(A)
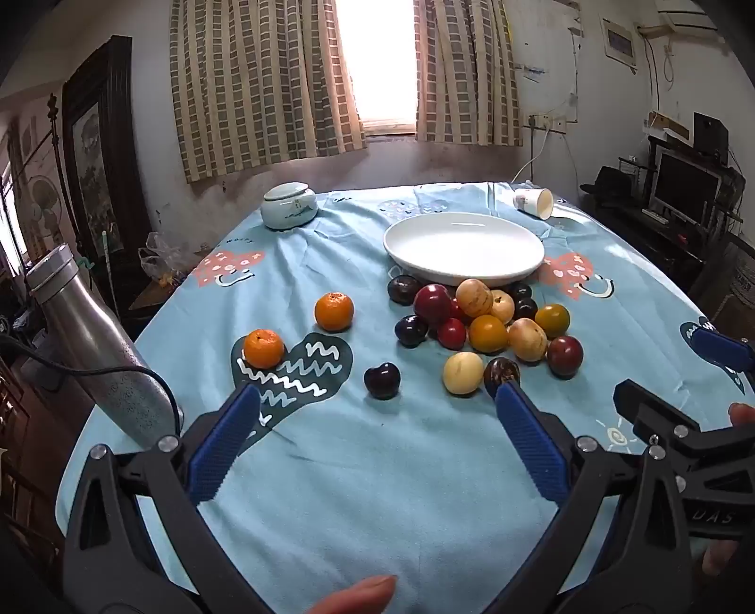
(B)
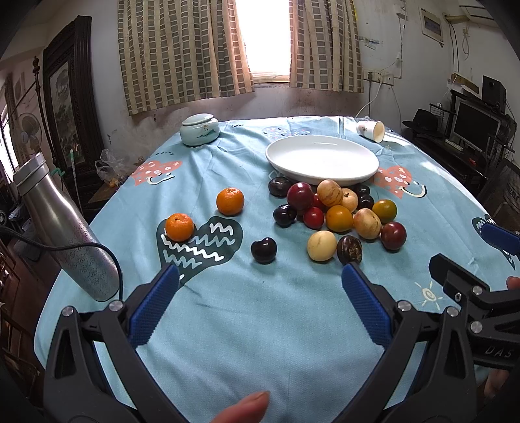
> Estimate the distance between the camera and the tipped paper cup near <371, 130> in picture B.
20.7 inches
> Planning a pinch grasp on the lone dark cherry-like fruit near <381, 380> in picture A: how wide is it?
1.3 inches
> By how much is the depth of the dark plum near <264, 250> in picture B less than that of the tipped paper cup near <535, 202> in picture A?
12.0 inches
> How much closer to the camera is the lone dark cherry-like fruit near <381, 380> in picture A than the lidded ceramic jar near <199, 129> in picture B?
13.0 inches
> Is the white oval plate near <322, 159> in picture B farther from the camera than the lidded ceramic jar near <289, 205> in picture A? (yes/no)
No
